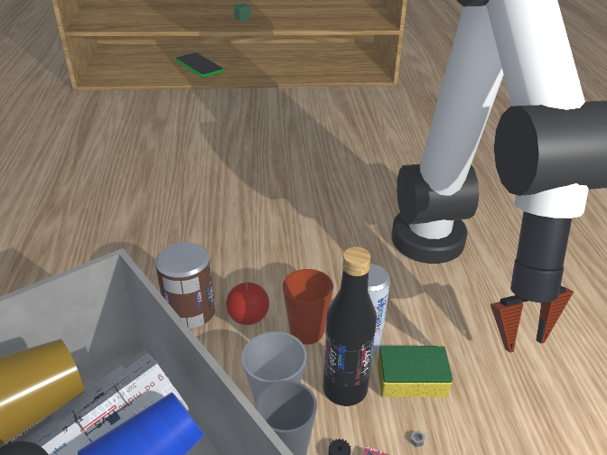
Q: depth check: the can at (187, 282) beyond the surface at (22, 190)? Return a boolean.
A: false
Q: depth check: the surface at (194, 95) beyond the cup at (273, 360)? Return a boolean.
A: true
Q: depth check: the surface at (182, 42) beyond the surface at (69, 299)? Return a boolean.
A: true
